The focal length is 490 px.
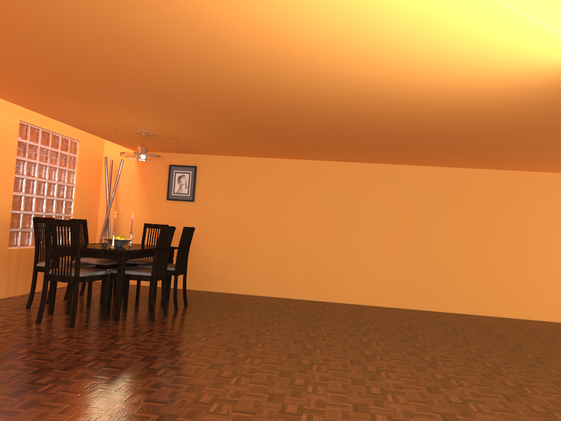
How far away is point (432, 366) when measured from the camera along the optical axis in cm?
325

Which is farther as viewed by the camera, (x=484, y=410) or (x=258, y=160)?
(x=258, y=160)

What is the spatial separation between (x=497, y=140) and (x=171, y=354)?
10.2 feet

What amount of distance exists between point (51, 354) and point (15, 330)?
2.36 ft

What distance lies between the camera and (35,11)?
2111mm

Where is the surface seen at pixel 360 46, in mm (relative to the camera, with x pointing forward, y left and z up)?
(2255, -370, 759)

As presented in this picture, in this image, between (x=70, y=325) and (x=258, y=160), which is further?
(x=258, y=160)

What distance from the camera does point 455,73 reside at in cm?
253

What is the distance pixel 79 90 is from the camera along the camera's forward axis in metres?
3.41

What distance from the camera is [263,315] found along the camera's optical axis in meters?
4.69

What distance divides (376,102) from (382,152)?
1.95 meters

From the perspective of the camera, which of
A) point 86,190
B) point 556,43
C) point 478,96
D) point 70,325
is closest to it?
point 556,43

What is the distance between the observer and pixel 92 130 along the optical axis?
4959 millimetres

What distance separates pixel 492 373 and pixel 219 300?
3.08m

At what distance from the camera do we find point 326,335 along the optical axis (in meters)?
3.98

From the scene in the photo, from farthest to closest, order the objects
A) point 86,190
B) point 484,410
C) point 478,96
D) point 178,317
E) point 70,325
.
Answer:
1. point 86,190
2. point 178,317
3. point 70,325
4. point 478,96
5. point 484,410

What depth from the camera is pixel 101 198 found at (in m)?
6.33

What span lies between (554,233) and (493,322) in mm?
1314

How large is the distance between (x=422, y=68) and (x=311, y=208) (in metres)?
3.58

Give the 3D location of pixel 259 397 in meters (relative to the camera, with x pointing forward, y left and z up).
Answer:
(2.42, 0.11, -0.93)

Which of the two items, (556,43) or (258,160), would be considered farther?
(258,160)

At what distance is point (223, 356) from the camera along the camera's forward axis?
3145mm

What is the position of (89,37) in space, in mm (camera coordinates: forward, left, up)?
(2379, 937, 846)
